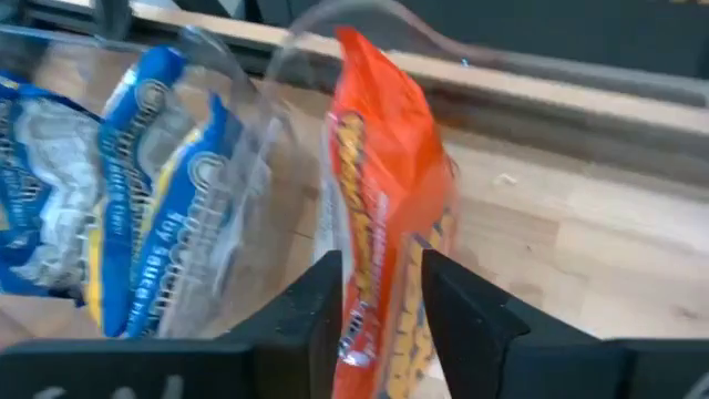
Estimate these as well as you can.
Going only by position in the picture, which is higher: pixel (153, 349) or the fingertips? The fingertips are higher in the picture.
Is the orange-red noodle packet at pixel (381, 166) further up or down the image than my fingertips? In the image, the orange-red noodle packet at pixel (381, 166) appears further up.
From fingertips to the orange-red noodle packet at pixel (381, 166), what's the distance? Looks like 29 mm.
